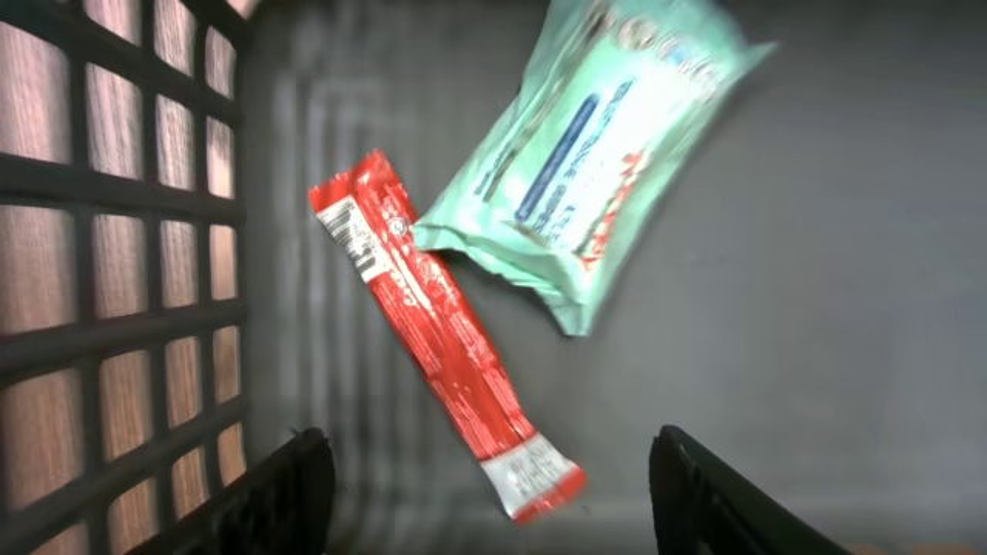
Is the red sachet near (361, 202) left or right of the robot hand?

Left for the red sachet near (361, 202).

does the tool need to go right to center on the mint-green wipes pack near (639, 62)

yes

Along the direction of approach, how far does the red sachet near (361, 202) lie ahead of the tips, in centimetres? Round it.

That'd be 12 cm.

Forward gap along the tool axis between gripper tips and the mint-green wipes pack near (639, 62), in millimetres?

137 mm.

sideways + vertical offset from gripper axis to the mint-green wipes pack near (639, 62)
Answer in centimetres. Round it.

You'd move 6 cm right and 6 cm up.

